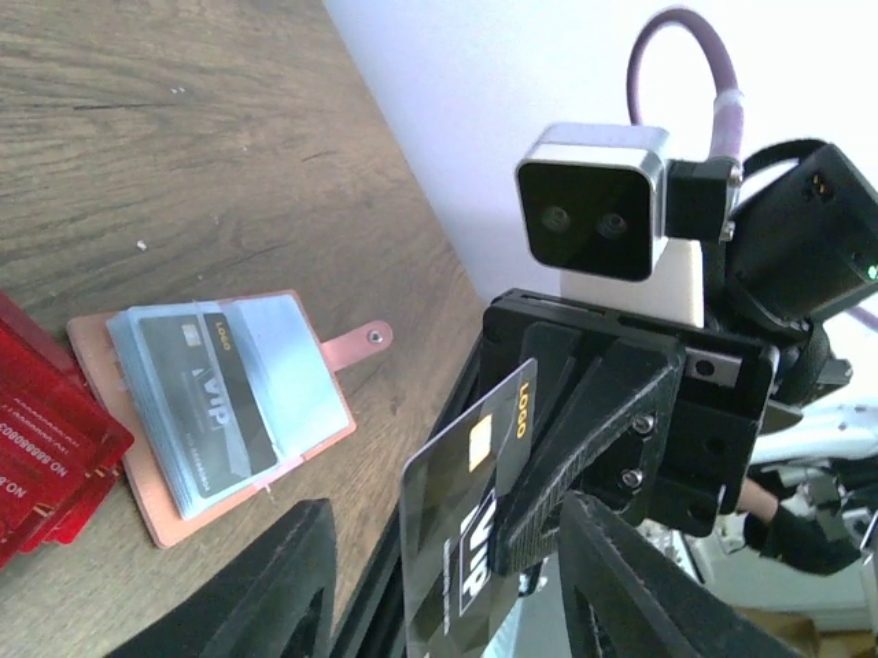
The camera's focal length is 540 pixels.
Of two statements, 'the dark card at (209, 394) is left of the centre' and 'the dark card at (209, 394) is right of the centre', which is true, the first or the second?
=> The first.
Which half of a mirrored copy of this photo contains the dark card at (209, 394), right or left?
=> Right.
